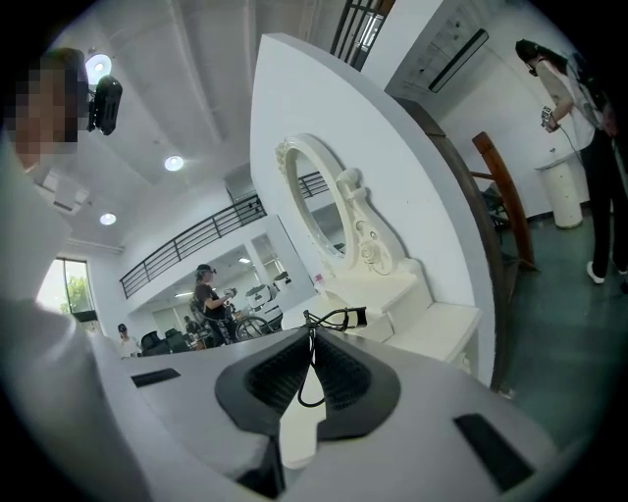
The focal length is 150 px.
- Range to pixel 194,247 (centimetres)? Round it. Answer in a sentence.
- The depth of pixel 194,247 is 385 centimetres.
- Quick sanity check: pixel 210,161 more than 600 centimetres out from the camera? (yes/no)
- No.
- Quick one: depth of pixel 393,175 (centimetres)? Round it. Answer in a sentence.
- Pixel 393,175 has a depth from the camera of 29 centimetres.
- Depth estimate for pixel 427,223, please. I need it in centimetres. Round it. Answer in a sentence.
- The camera is separated from pixel 427,223 by 27 centimetres.
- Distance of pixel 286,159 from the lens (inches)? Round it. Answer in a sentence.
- Relative to the camera, pixel 286,159 sits at a depth of 27 inches.
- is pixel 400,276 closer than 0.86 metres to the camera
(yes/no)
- Yes.
